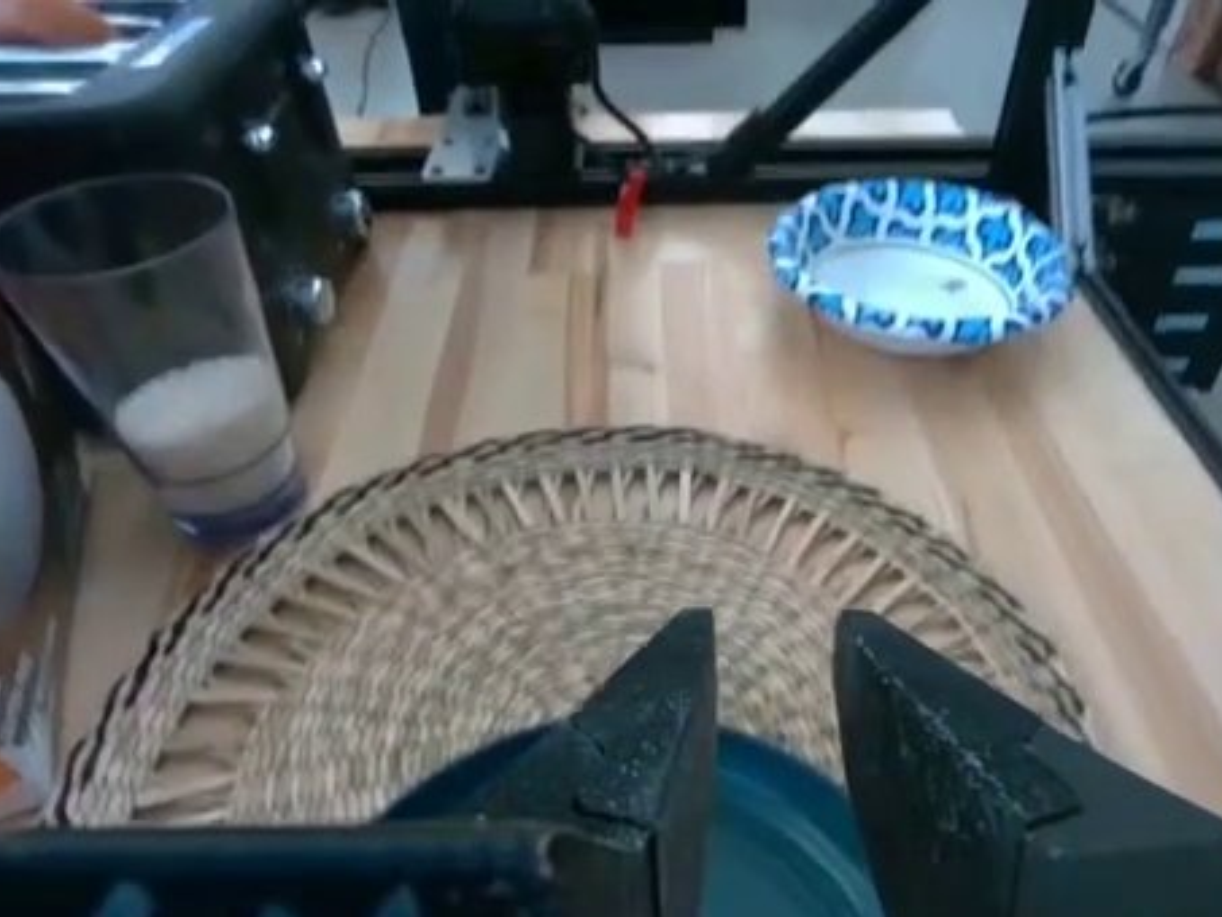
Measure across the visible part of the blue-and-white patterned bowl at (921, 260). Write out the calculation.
True span ≈ 17.8 cm
Opposite edges: (772, 267), (1066, 267)
Span in the image = 1066 - 772 = 294 px
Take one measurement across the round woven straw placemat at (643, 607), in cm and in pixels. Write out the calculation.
True span ≈ 35.0 cm
Opposite edges: (148, 654), (986, 576)
Span in the image = √((986 - 148)² + (654 - 576)²) = 842 px
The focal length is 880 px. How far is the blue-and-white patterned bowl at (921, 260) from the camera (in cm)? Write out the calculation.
Distance = focal length · true span / span in the image = 880 · 17.8 / 294 = 53.3 cm
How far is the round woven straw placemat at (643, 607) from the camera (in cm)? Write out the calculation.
Distance = focal length · true span / span in the image = 880 · 35.0 / 842 = 36.6 cm
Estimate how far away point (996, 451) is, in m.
0.45
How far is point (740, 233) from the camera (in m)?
0.63
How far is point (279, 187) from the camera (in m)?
0.46
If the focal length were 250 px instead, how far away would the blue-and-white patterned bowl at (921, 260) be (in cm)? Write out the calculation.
Distance = focal length · true span / span in the image = 250 · 17.8 / 294 = 15.1 cm
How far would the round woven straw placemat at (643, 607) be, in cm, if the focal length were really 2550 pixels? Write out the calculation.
Distance = focal length · true span / span in the image = 2550 · 35.0 / 842 = 106.0 cm
